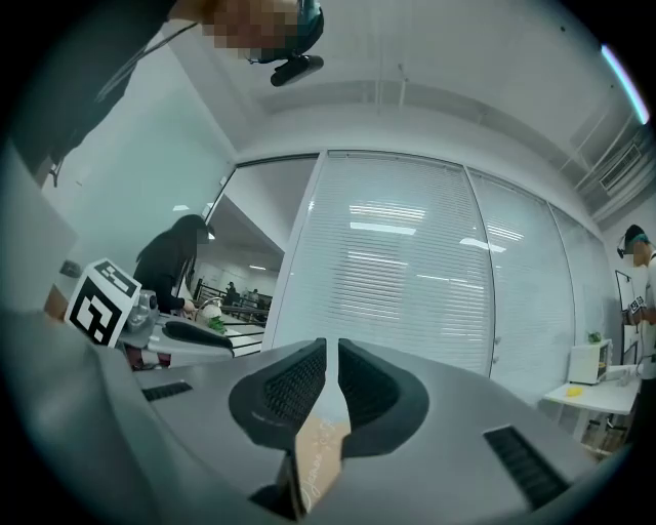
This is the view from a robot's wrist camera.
<question>Depth to the spot at pixel x=237, y=188, please. (Unit: meters) Answer in a sentence.</question>
<answer>I'd say 1.38 m.</answer>
<question>Estimate the distance between the camera and the spot at pixel x=265, y=273. (Unit: meters) Tell me briefly.</question>
<answer>Approximately 4.65 m.</answer>
<question>Can you tell how far the spot at pixel x=248, y=225 is from the camera? (Unit: meters) Tell me briefly.</question>
<answer>1.76 m or so.</answer>
<question>Who is nearer to the camera, the spot at pixel x=269, y=185 or the spot at pixel x=305, y=320? Answer in a sentence.</question>
<answer>The spot at pixel x=305, y=320 is closer.</answer>
<question>Along the viewing direction, how far away is the spot at pixel x=346, y=174? (Unit: meters) Tell me briefly.</question>
<answer>Somewhere near 0.94 m.</answer>
<question>how far away is the spot at pixel x=269, y=185 from the spot at pixel x=346, y=174
(Unit: meters) Tell me briefly.</question>
<answer>Just about 1.38 m.</answer>
<question>How far away does the spot at pixel x=242, y=218 sit from the point where this was shot? (Unit: meters) Answer in a sentence.</question>
<answer>It's about 1.64 m away.</answer>
<question>Not the pixel distance, the real one: how far is the spot at pixel x=305, y=320 from the spot at pixel x=265, y=273? (Unit: meters) Answer in a sentence.</question>
<answer>It comes to 4.40 m.</answer>
